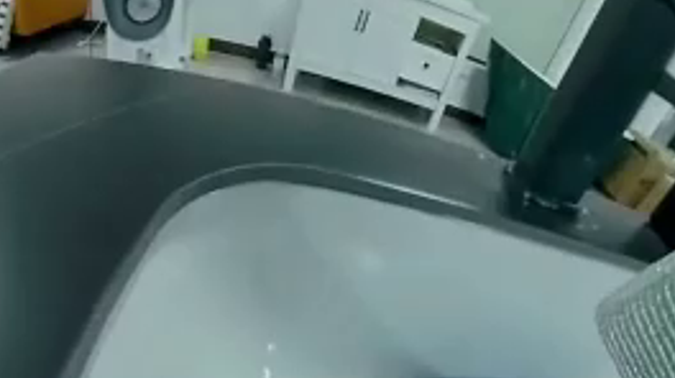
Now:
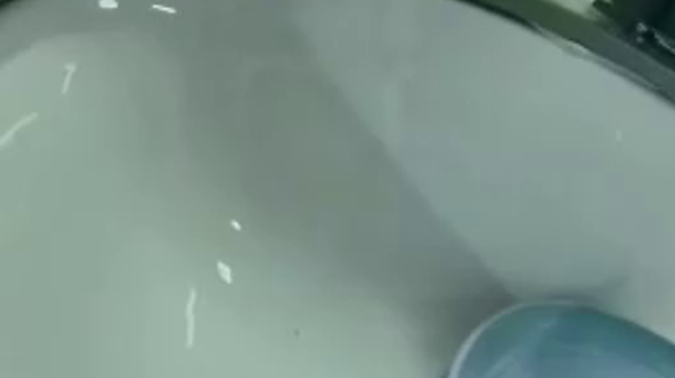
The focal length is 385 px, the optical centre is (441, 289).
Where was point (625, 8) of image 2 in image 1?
[516, 180]
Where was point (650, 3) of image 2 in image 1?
[533, 175]
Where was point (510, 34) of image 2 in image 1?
[422, 220]
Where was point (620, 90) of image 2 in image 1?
[502, 245]
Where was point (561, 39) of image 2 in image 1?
[456, 219]
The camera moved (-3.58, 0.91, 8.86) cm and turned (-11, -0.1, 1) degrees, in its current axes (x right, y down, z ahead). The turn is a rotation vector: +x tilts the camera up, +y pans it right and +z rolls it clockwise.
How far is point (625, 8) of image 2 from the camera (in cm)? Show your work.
Match in image 1: (516, 180)
Lens distortion: too large to triangulate
Depth by eye ~ 15.2 cm
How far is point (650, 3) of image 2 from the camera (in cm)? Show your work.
Match in image 1: (533, 175)
Lens distortion: too large to triangulate
Depth by eye ~ 14.3 cm
